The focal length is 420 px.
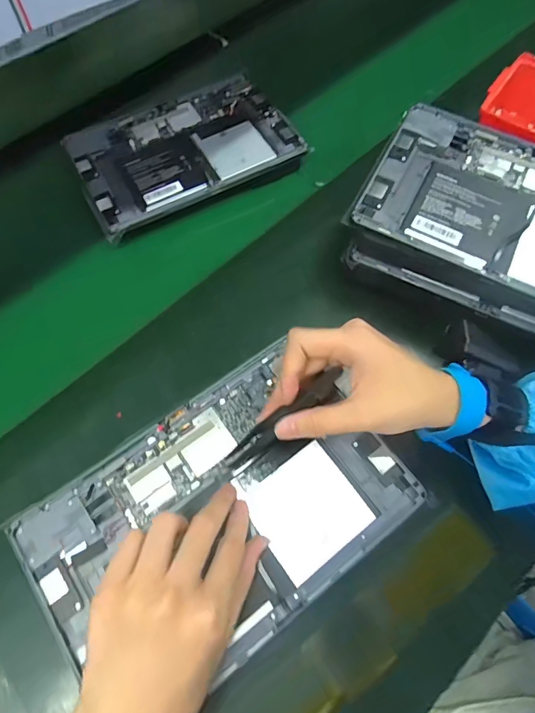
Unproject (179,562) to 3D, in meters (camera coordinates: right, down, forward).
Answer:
(-0.049, 0.115, 0.236)

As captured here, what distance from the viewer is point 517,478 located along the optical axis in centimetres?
31.6

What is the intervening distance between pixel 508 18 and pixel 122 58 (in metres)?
0.870

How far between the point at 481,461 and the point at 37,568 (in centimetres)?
34.1

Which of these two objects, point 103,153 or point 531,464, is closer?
point 531,464

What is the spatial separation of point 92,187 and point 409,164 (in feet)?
1.131

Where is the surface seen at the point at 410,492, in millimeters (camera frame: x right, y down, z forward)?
(105, 100, 309)

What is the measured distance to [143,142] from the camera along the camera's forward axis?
516 mm

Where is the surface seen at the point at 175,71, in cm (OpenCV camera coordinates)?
(-14.1, -43.7, 64.2)

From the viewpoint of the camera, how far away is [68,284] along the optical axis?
20.19 inches

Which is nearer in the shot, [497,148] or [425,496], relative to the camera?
[425,496]

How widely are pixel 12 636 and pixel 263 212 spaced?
499 millimetres

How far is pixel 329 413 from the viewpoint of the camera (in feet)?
0.936

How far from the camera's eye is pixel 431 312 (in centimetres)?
38.4

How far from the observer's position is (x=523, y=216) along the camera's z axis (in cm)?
37.5

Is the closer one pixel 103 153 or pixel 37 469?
pixel 37 469

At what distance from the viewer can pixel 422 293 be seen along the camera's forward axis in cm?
38.5

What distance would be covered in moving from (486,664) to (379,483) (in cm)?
24.3

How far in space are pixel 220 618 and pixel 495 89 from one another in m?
0.585

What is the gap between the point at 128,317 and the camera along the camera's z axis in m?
0.559

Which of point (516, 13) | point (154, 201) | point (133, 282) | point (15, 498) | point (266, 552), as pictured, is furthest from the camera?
point (516, 13)

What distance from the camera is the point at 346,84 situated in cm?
54.7

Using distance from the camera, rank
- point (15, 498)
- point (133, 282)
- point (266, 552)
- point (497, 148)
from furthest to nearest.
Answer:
point (133, 282)
point (497, 148)
point (15, 498)
point (266, 552)
